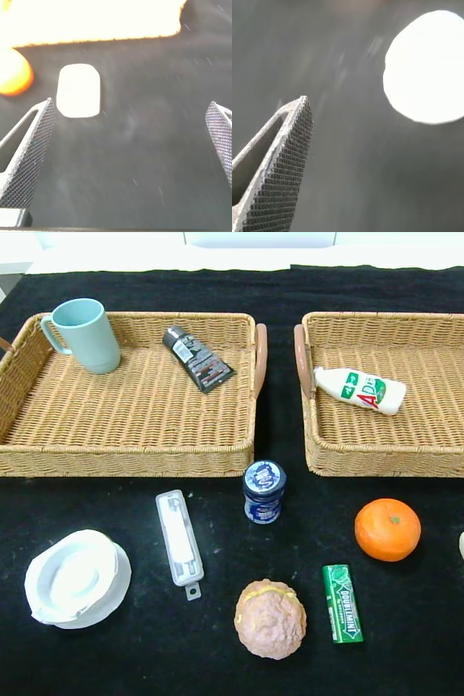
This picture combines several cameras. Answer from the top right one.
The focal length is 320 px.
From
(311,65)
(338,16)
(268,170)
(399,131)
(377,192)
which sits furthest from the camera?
(338,16)

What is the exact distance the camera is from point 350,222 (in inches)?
10.54

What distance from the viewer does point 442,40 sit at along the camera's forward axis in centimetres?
32.2

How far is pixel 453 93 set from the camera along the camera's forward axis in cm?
32.3

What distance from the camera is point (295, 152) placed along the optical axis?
0.110m

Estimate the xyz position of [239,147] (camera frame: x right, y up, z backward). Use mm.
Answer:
(-95, -28, -306)

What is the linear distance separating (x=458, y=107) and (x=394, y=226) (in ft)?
0.450

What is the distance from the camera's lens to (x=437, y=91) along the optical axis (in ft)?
1.064

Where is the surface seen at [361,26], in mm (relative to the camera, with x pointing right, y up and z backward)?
(17, 105, -376)

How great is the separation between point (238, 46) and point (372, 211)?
0.738ft

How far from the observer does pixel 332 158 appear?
0.972 ft

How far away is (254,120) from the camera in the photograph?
1.043ft

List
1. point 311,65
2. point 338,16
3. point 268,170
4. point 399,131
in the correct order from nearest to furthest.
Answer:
point 268,170, point 399,131, point 311,65, point 338,16

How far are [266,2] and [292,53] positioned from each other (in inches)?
3.36

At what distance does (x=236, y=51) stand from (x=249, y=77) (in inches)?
1.49

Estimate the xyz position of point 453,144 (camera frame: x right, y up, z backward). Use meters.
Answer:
(0.103, -0.028, -0.299)

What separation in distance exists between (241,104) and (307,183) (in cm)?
10.5

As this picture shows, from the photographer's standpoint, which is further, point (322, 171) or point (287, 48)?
point (287, 48)

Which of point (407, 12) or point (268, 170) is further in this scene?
point (407, 12)

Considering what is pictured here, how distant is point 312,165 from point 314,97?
72 mm

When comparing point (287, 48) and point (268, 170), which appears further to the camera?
point (287, 48)

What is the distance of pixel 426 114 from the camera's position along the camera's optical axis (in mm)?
316

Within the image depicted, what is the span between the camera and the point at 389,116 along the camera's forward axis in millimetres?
315
